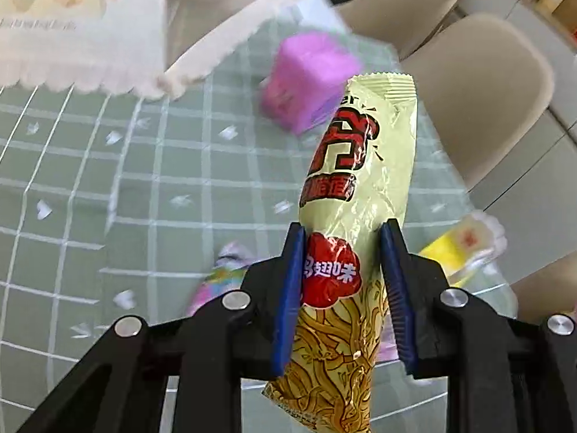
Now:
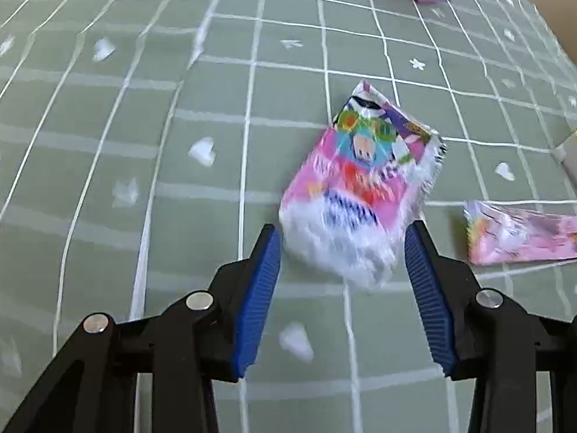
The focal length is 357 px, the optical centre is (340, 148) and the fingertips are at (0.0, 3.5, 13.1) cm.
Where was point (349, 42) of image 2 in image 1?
[227, 194]
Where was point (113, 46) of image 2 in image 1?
[50, 208]
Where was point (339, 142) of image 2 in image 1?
[214, 290]
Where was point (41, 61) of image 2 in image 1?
out of view
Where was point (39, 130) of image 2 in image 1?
[10, 277]
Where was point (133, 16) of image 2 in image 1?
[61, 177]
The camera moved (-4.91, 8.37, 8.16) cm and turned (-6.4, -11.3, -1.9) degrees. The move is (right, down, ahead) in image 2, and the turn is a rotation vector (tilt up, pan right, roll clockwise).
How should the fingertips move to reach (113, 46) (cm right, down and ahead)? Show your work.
Same point in image 1: (50, 208)
Lens distortion: too large to triangulate
Depth ≈ 20.0 cm
Right of the camera ≈ -15.5 cm
Down from the camera ≈ -7.0 cm
From the fingertips = (right, down, depth) - fingertips = (-15.5, -7.0, 20.0) - (0.0, 3.5, 13.1) = (-15.5, -10.5, 6.9) cm
Between the fingers? no
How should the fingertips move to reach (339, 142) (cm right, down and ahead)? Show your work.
Same point in image 1: (214, 290)
Lens distortion: too large to triangulate
Depth ≈ 19.3 cm
Right of the camera = (x - centre x) · depth / focal length = (339 - 340) · 19.3 / 357 = -0.1 cm
Down from the camera = (y - centre y) · depth / focal length = (142 - 148) · 19.3 / 357 = -0.3 cm
From the fingertips = (right, down, depth) - fingertips = (-0.1, -0.3, 19.3) - (0.0, 3.5, 13.1) = (-0.1, -3.8, 6.2) cm
Between the fingers? no
